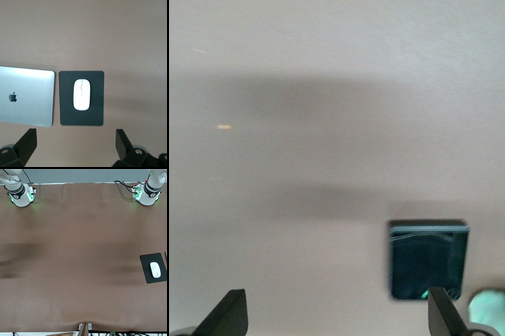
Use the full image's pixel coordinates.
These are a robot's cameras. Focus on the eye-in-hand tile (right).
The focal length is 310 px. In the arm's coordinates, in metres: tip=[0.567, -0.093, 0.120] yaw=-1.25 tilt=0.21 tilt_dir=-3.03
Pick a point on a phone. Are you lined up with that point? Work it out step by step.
Phone: at (428, 258)
Going straight down, the gripper lands at: (350, 204)
Offset right in the image ≈ 0.072 m
Offset up in the image ≈ -0.049 m
Image right, in the arm's axes = (cos(yaw), sin(yaw)) = (cos(-1.25), sin(-1.25)) = (0.315, -0.949)
Image up, in the arm's axes = (-sin(yaw), cos(yaw)) = (0.949, 0.315)
Move = offset right × image right + offset up × image up = 0.072 × (0.315, -0.949) + (-0.049) × (0.949, 0.315) = (-0.024, -0.084) m
Goal = tip + move = (0.567, -0.093) + (-0.024, -0.084) = (0.543, -0.177) m
Distance to move = √((-0.024)² + (-0.084)²) = 0.087 m
Lined up (within 0.02 m)? 0.087 ≥ 0.02, so no
